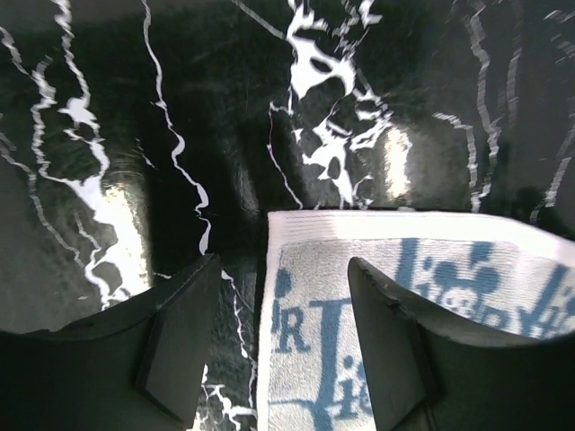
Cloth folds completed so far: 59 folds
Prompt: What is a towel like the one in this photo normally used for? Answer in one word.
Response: Drying

Prompt: Depth to the point at column 419, row 123, please. Report lengths in inches. Leave out the unit.
Response: 6.3

Prompt: Work out how far the pale blue-white towel at pixel column 429, row 276 is from the camera's viewpoint. Report lengths in inches. Leave out the unit.
Response: 7.2

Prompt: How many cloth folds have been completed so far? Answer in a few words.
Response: 59 folds

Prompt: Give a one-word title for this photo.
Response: Towel

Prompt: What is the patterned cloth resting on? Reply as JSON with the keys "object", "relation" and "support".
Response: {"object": "patterned cloth", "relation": "on", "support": "black marbled surface"}

Prompt: Looking at this photo, what's the depth of the point at column 422, row 91 in inches? Leave out the unit.
Response: 6.1

Prompt: Quick one: the point at pixel column 109, row 135 or the point at column 400, row 339, which is farther out from the camera?
Response: point at pixel column 109, row 135

